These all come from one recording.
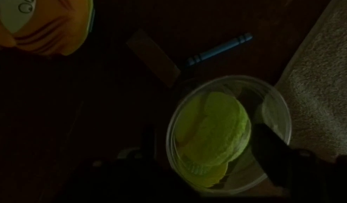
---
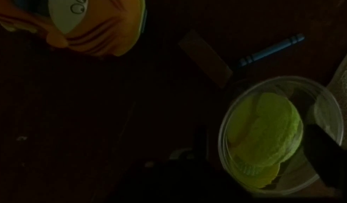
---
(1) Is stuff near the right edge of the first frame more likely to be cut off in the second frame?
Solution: Yes.
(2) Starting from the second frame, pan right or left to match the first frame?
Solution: Right.
